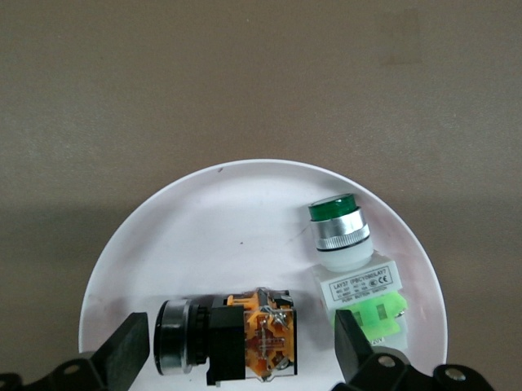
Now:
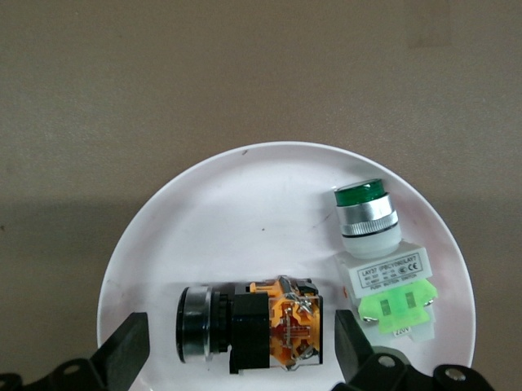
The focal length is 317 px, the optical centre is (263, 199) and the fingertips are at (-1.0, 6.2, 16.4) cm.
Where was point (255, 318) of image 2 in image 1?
[231, 331]
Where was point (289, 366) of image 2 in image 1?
[265, 378]
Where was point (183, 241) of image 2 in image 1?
[164, 255]
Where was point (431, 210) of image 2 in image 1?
[401, 224]
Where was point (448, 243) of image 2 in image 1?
[419, 256]
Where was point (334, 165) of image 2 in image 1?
[309, 180]
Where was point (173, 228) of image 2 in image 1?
[153, 243]
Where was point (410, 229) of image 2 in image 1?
[382, 241]
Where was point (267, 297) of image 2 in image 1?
[243, 310]
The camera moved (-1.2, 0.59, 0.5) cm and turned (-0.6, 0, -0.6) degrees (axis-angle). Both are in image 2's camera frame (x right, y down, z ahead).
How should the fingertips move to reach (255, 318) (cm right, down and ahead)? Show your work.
Match in image 1: (231, 331)
Lens distortion: small
With the camera's turn undone = (231, 331) rotated by (0.6, 0, 0.6) degrees = (230, 327)
Parallax in x = 230 - 255 = -25 px
Pixels from centre = 230 - 263 = -33 px
Depth = (focal length * move right - pixels from centre * move ahead) / parallax = (317 * (-1.2) - (-33) * 0.5) / (-25) = (-380.4 - (-16.5)) / (-25) = -363.9 / (-25) = 14.6 cm
Right of the camera = (x - centre x) * depth / focal length = (255 - 263) * 14.6 / 317 = -0.4 cm
Down from the camera = (y - centre y) * depth / focal length = (318 - 199) * 14.6 / 317 = 5.5 cm
Offset = (right, down, depth) - fingertips = (-0.4, 5.5, 14.6) - (-1.0, 6.2, 16.4) = (0.6, -0.7, -1.8) cm
Would the fingertips close on that exact spot? yes
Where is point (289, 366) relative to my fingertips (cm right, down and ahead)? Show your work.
Match in image 1: (265, 378)
Lens distortion: small
With the camera's turn undone = (265, 378) rotated by (0.6, 0, 0.6) degrees = (263, 374)
Parallax in x = 263 - 289 = -26 px
Pixels from centre = 263 - 263 = 0 px
Depth = (focal length * move right - pixels from centre * move ahead) / parallax = (317 * (-1.2) - 0 * 0.5) / (-26) = (-380.4 - 0) / (-26) = -380.4 / (-26) = 14.6 cm
Right of the camera = (x - centre x) * depth / focal length = (289 - 263) * 14.6 / 317 = 1.2 cm
Down from the camera = (y - centre y) * depth / focal length = (366 - 199) * 14.6 / 317 = 7.7 cm
Offset = (right, down, depth) - fingertips = (1.2, 7.7, 14.6) - (-1.0, 6.2, 16.4) = (2.2, 1.5, -1.8) cm
Would the fingertips close on that exact spot? maybe
